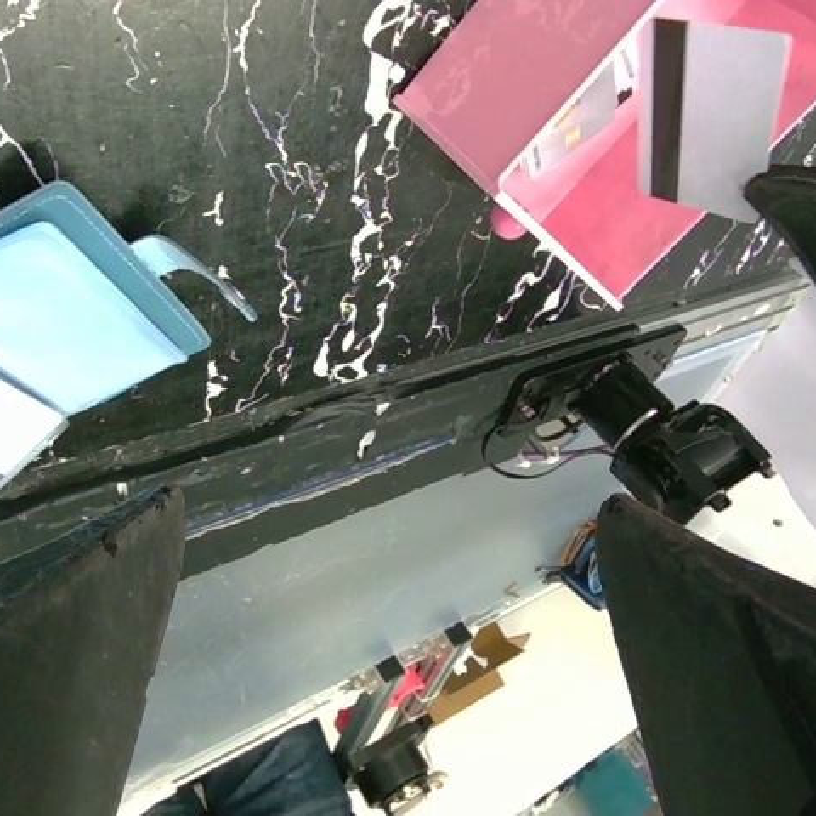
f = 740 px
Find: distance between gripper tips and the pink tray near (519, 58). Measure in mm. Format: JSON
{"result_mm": 205}
